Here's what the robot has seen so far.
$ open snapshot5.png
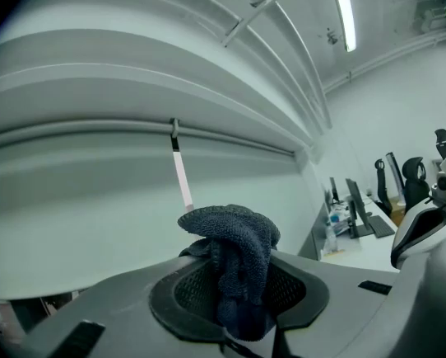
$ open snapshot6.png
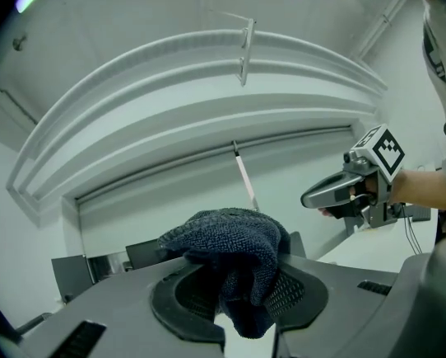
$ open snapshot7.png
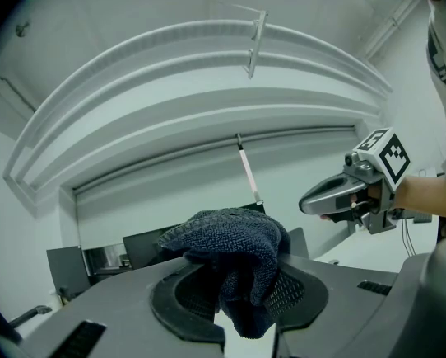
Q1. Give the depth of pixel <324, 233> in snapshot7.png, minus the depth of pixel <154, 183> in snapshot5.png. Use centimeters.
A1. 34.8 cm

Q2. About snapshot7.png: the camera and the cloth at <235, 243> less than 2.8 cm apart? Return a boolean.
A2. false

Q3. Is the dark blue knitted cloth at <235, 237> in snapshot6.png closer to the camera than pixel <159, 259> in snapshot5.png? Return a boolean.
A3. true

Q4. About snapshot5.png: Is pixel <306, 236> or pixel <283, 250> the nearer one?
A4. pixel <283, 250>

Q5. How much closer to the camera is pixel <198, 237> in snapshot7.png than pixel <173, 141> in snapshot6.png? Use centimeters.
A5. 79.4 cm

